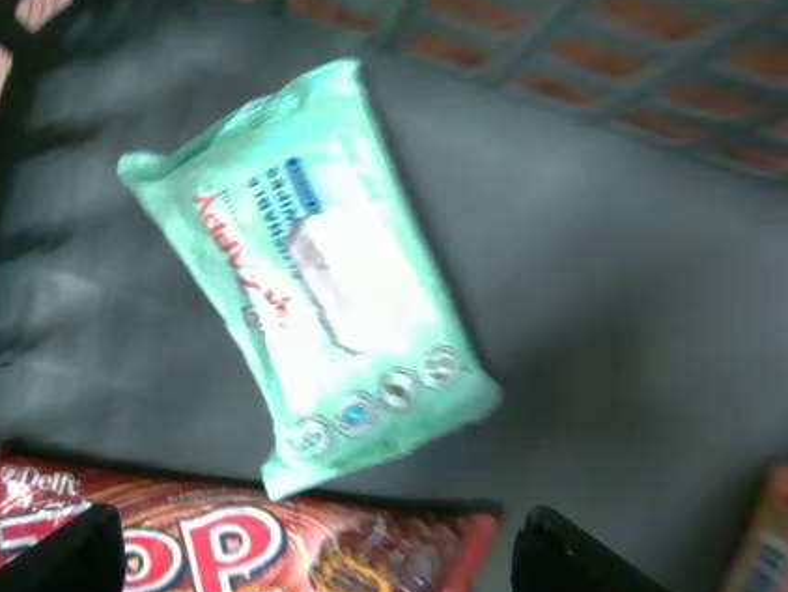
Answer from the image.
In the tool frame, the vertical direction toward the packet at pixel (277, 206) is up.
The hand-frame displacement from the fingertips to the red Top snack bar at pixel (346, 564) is 0 in to the right, 4 in down and 3 in forward.
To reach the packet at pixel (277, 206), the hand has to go left.
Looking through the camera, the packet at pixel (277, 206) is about 7 in away.
